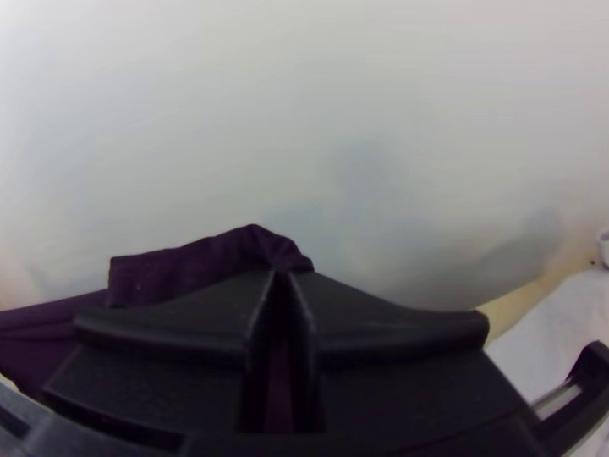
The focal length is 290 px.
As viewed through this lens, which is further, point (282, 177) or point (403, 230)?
point (403, 230)

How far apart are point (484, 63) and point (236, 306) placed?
1.087ft

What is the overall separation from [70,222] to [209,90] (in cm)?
31.4

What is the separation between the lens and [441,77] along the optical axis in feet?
0.803

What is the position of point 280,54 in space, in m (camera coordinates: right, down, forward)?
(-0.020, -0.160, 0.233)

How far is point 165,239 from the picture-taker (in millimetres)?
355

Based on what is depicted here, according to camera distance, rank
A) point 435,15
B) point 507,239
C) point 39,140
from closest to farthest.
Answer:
point 435,15 → point 39,140 → point 507,239

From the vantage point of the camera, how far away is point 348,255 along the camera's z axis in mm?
371

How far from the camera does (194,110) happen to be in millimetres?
262

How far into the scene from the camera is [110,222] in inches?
13.43

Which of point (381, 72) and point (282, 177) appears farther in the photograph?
point (282, 177)

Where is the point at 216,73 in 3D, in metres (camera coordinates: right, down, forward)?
(-0.084, -0.148, 0.241)

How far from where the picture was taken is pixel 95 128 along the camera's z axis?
0.263 meters

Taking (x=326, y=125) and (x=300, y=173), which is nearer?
(x=326, y=125)

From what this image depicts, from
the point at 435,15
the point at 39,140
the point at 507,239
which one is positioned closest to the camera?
the point at 435,15

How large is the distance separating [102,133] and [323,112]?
0.256 meters

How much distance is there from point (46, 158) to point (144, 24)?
0.245 m

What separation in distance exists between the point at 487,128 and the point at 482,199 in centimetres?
9.6

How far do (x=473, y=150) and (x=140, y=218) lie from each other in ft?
1.385

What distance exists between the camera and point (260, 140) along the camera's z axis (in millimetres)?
283

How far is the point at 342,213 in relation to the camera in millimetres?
336

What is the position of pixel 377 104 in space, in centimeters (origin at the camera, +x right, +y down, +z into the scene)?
(7.5, -12.1, 26.3)

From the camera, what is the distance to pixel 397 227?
34.9 cm
